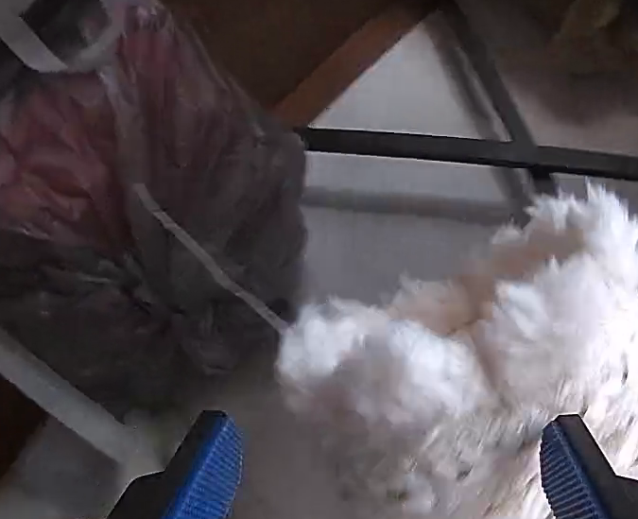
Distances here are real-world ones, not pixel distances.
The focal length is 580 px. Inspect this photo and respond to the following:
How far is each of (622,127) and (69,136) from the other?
26.98 inches

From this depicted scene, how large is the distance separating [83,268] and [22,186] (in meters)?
0.105

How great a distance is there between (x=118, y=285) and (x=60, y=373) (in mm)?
160

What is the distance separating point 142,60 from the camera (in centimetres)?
49.4

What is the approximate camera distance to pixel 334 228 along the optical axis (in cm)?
79.8

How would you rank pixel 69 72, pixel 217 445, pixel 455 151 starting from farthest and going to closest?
1. pixel 455 151
2. pixel 69 72
3. pixel 217 445

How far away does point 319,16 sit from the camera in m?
0.837

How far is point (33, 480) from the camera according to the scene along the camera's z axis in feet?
2.609

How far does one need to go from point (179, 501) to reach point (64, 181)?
45.8 cm

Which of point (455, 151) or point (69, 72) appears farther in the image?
point (455, 151)

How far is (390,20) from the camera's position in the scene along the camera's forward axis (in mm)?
912

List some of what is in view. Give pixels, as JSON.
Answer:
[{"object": "fluffy cuff", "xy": [482, 366]}]

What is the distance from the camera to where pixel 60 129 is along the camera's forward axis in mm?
470

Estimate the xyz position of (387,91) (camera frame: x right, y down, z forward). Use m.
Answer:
(0.101, -0.259, 0.864)

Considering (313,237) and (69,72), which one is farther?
(313,237)

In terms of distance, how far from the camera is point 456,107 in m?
0.813

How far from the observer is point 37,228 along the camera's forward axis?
1.561 ft

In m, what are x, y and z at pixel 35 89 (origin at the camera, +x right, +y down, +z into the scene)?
(-0.255, -0.149, 0.456)
